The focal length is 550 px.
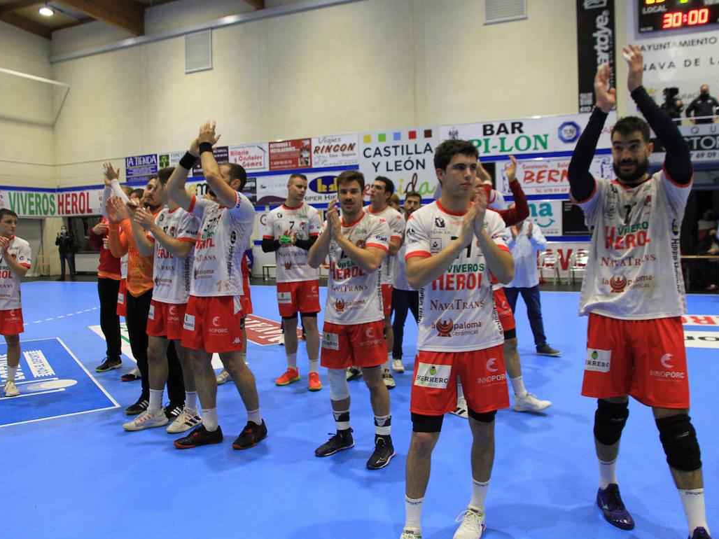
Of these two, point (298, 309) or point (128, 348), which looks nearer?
point (298, 309)

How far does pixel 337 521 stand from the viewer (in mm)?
3333

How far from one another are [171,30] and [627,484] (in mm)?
21359

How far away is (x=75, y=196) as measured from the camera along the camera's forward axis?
22504 millimetres

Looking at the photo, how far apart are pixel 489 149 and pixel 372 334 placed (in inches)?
495

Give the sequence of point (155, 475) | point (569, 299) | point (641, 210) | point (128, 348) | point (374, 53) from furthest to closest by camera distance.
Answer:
1. point (374, 53)
2. point (569, 299)
3. point (128, 348)
4. point (155, 475)
5. point (641, 210)

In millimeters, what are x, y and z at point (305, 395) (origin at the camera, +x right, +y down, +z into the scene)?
(-561, 1318, 5766)

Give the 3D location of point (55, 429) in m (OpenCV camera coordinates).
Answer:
(-2.73, 1.44, 4.98)

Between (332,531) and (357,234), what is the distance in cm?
213

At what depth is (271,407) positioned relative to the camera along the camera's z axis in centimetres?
543

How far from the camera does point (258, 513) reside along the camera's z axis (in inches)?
136

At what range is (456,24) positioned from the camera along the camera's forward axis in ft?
53.7

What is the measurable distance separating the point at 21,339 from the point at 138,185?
42.4 ft

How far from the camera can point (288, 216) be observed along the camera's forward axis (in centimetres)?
610

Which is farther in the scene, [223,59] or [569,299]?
[223,59]

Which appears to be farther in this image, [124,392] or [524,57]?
[524,57]

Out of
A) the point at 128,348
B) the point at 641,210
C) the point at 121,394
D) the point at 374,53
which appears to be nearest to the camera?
the point at 641,210

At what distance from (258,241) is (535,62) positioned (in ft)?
33.8

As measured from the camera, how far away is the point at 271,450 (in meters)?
4.41

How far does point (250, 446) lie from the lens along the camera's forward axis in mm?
4463

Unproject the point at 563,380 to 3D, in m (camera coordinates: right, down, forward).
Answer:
(2.22, 1.20, 5.98)

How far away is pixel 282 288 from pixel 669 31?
13.6m

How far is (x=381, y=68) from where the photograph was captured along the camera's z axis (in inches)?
680
